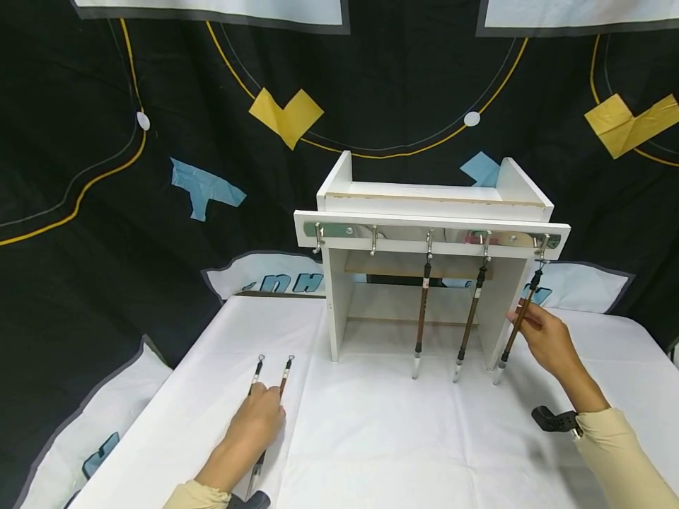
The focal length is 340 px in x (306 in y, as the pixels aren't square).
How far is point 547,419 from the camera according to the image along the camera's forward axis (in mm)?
446

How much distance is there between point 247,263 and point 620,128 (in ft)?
2.695

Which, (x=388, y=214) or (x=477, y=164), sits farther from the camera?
(x=477, y=164)

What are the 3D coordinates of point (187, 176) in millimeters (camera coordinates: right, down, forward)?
(-265, -154, 649)

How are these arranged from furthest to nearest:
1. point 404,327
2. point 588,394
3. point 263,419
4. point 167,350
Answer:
point 404,327
point 167,350
point 263,419
point 588,394

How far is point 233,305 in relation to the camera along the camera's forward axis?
869 mm

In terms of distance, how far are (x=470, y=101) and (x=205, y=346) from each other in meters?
0.727

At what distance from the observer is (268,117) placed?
60.5 cm

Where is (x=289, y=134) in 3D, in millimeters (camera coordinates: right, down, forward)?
(-92, -253, 670)

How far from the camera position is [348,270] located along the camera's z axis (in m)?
0.724

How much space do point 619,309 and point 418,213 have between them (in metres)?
0.629

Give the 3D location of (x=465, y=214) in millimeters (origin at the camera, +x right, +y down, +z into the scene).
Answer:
(171, -62, 451)

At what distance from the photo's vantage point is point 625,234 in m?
0.625

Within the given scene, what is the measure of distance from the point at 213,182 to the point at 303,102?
0.784ft

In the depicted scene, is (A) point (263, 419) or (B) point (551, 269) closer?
(A) point (263, 419)

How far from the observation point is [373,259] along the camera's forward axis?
723mm

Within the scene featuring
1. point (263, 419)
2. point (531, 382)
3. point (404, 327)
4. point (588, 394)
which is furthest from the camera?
point (404, 327)

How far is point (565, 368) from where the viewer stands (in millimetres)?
450

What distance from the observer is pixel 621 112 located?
50.4 cm

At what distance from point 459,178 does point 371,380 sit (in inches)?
18.81

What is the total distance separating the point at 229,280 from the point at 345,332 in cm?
32.3

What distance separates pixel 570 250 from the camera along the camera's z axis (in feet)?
2.229

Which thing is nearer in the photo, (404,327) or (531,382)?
(531,382)
